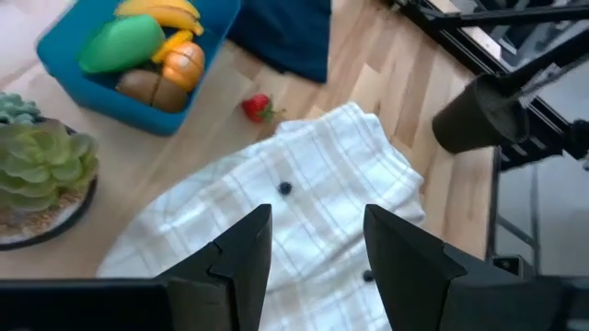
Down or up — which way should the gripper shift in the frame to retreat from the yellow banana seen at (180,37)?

Down.

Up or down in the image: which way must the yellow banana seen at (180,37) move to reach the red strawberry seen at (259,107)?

Down.

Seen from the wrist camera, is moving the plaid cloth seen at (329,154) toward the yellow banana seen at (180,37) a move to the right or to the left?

Left.

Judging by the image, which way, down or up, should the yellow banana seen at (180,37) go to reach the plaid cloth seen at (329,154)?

Down.

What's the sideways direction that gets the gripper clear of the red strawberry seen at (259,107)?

Right.

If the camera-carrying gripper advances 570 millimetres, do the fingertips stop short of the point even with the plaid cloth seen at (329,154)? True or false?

False.

